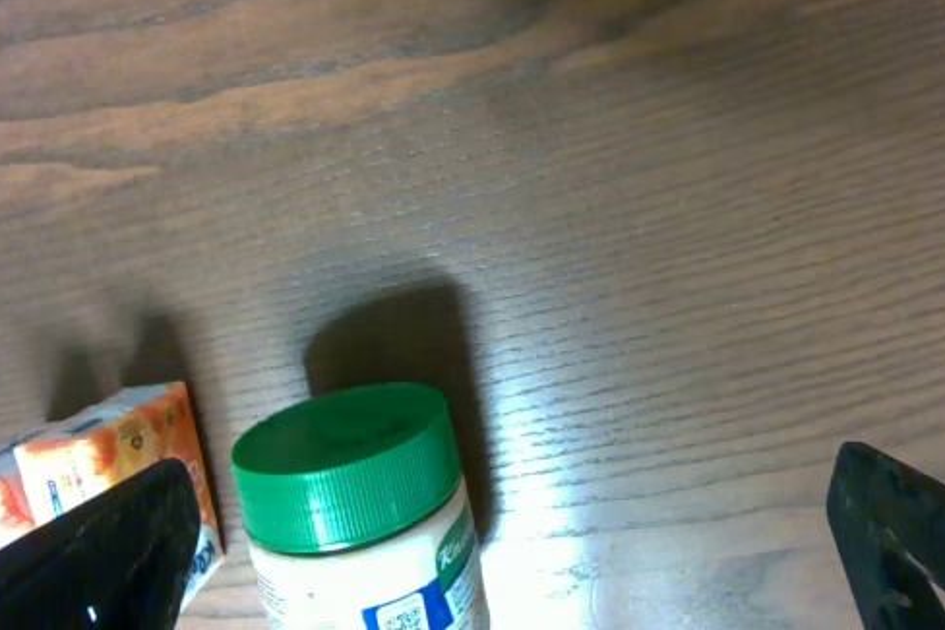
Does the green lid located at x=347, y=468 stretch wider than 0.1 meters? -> no
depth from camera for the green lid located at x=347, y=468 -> About 16.2 centimeters.
